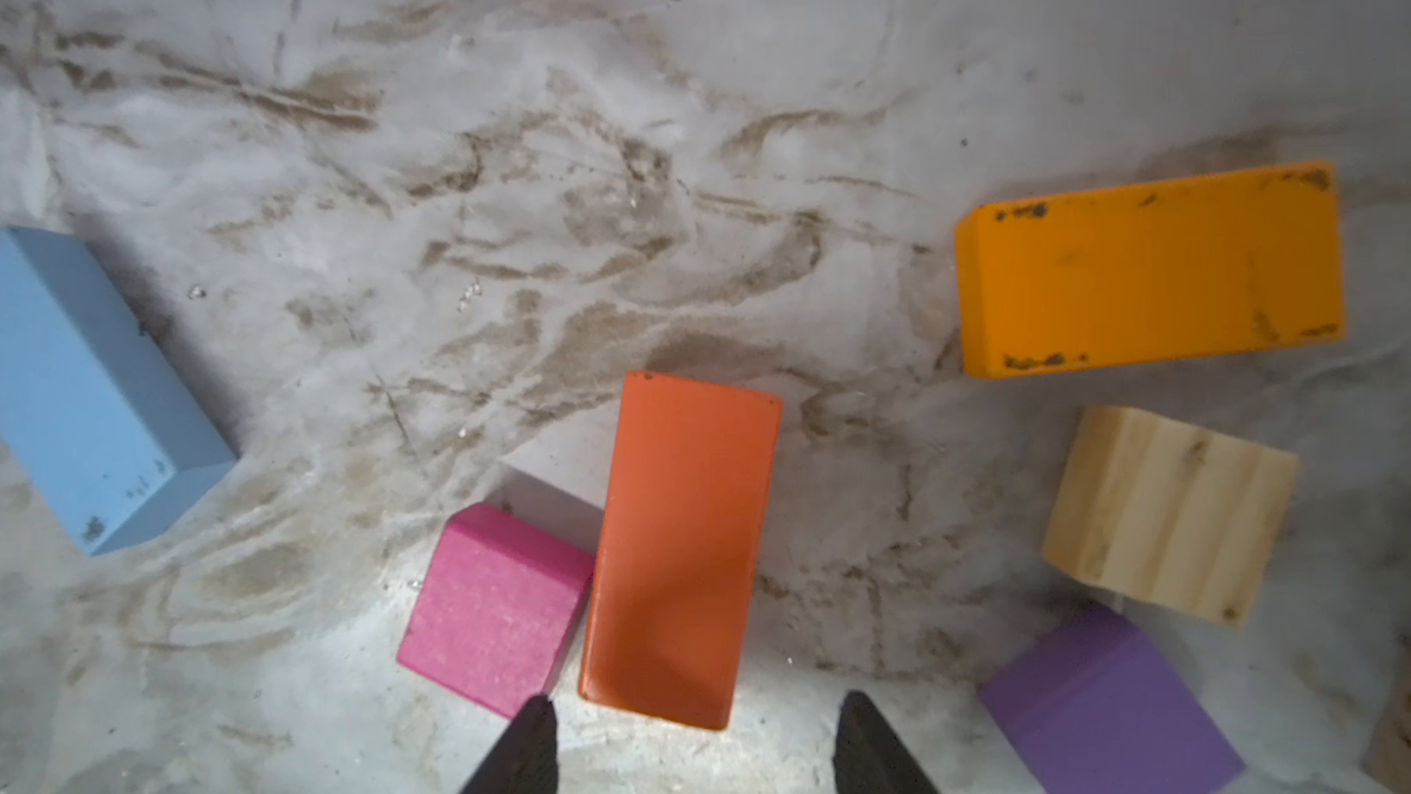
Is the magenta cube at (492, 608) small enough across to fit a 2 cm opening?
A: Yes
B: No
B
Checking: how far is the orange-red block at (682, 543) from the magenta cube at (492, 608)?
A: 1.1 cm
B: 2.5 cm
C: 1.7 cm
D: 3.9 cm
D
